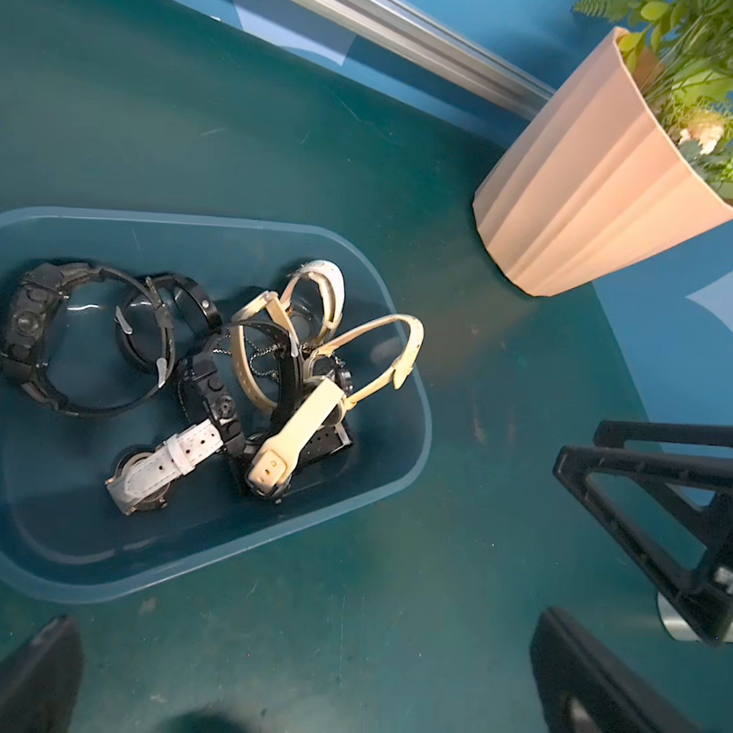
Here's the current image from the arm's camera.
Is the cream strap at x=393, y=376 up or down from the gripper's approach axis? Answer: Down.
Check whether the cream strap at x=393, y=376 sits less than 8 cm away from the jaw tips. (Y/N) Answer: N.
